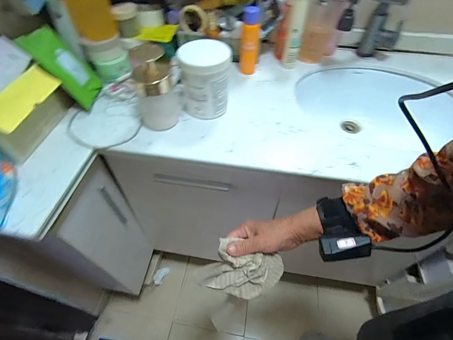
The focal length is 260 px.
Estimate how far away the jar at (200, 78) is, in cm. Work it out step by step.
Opposite edges: (203, 38), (203, 119)
Real size ≈ 18.2 cm
Size in the image = 119 - 38 = 81 px
Distance from the camera = focal length * real size / size in the image = 260 * 18.2 / 81 = 58.4 cm
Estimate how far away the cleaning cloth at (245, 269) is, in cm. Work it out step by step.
Opposite edges: (203, 266), (271, 288)
Real size ≈ 11.8 cm
Size in the image = sqrt((271 - 203)^2 + (288 - 266)^2) = 71 px
Distance from the camera = focal length * real size / size in the image = 260 * 11.8 / 71 = 43.2 cm
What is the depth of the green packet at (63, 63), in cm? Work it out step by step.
Opposite edges: (21, 36), (93, 104)
Real size ≈ 22.8 cm
Size in the image = sqrt((93 - 21)^2 + (104 - 36)^2) = 99 px
Distance from the camera = focal length * real size / size in the image = 260 * 22.8 / 99 = 59.9 cm
